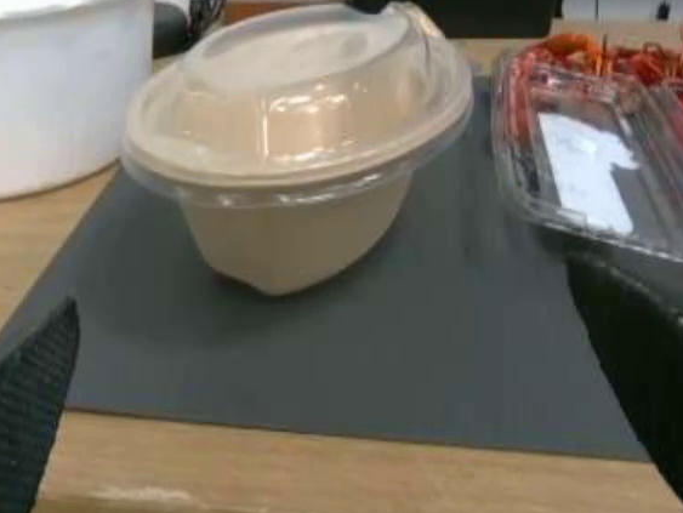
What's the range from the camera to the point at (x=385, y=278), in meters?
Depth: 0.290 m.
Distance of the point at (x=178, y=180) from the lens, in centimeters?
That's 20.9 cm.
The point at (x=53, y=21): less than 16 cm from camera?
Nope.
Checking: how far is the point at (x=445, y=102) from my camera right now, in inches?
Estimated at 10.6 in.
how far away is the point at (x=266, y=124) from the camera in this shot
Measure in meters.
I'd say 0.229 m.
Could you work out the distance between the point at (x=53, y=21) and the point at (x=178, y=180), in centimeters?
The distance is about 16.3 cm.
